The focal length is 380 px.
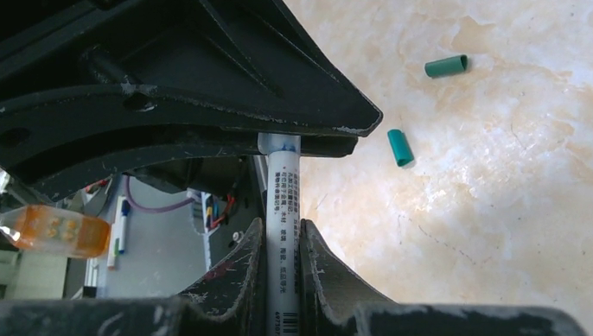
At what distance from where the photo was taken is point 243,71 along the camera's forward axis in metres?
0.123

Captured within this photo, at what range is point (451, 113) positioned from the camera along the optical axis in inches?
11.23

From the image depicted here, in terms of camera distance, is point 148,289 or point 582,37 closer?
point 582,37

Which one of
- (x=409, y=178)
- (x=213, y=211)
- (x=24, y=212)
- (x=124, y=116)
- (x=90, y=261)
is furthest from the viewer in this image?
(x=90, y=261)

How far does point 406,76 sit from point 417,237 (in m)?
0.141

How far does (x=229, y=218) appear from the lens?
449mm

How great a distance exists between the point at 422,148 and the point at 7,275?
6254 mm

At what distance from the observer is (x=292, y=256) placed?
0.101m

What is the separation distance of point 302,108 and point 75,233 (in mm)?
722

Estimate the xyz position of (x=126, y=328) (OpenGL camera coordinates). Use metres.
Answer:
(-0.015, -0.014, -0.032)

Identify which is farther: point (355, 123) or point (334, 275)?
point (355, 123)

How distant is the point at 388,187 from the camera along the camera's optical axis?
30.8 cm

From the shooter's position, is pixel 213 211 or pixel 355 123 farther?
pixel 213 211

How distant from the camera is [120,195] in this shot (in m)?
0.747

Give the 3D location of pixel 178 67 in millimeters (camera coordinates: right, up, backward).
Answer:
(-37, 31, -118)

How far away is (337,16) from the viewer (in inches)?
16.67

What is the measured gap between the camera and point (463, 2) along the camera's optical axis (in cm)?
30.5

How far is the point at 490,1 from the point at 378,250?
0.212 meters

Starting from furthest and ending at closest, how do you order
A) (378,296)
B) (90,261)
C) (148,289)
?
(90,261) > (148,289) > (378,296)

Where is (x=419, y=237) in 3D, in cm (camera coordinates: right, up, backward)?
(9.1, -5.1, -27.6)

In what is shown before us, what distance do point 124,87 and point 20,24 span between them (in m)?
0.033

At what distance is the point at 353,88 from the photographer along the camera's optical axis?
0.432 ft

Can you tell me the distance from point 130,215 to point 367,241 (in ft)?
1.762
